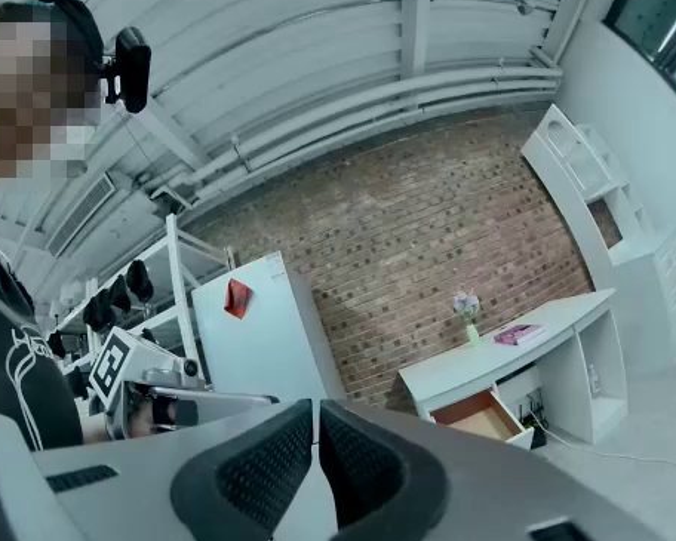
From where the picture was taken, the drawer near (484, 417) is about 0.82 m away.
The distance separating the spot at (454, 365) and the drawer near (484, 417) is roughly 0.30 m.
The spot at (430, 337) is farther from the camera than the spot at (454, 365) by 0.41 m.
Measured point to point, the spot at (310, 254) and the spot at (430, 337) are 1.07 m apart.
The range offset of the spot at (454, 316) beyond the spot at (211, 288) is 0.45 m.
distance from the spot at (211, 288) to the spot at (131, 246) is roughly 1.83 m
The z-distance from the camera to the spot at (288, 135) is 1.75 m.
